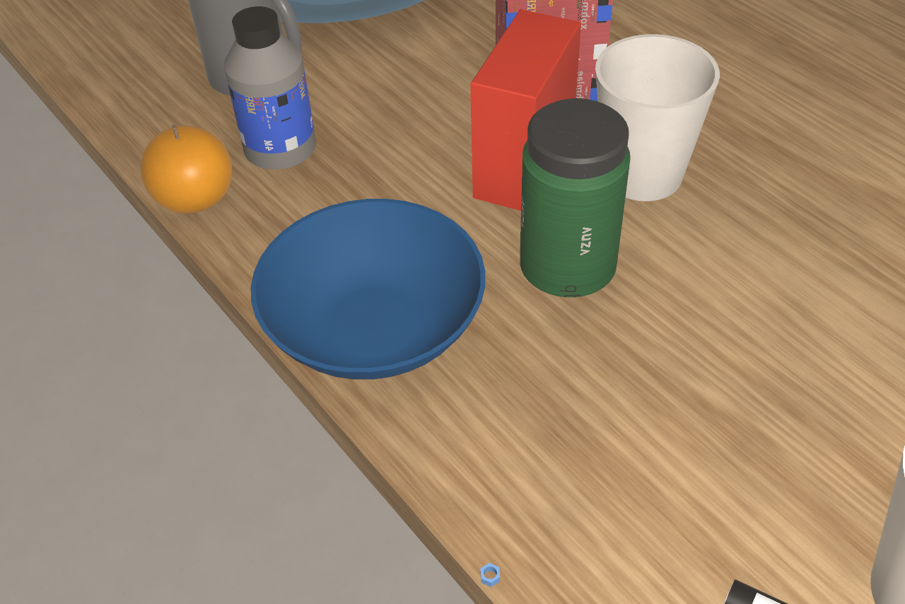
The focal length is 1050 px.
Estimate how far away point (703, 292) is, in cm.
67.0
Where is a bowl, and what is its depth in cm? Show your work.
Position in the image: (368, 288)
Edges: (251, 289), (484, 289)
Apparent span = 484 - 251 = 233 px
Real span ≈ 13.9 cm
Distance = focal length · real span / apparent span = 1050 · 13.9 / 233 = 62.6 cm
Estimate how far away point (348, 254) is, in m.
0.679
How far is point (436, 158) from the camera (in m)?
0.762
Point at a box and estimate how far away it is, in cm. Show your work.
Position in the image: (515, 95)
Edges: (473, 192), (558, 18)
Apparent span = √((558 - 473)² + (192 - 18)²) = 194 px
Real span ≈ 12.9 cm
Distance = focal length · real span / apparent span = 1050 · 12.9 / 194 = 69.8 cm
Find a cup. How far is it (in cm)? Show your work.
Position in the image: (657, 127)
Edges: (597, 97), (698, 134)
Apparent span = √((698 - 597)² + (134 - 97)²) = 108 px
Real span ≈ 7.0 cm
Distance = focal length · real span / apparent span = 1050 · 7.0 / 108 = 68.1 cm
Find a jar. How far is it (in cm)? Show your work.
Position in the image: (573, 196)
Edges: (571, 296), (578, 98)
Apparent span = √((578 - 571)² + (296 - 98)²) = 198 px
Real span ≈ 12.3 cm
Distance = focal length · real span / apparent span = 1050 · 12.3 / 198 = 65.2 cm
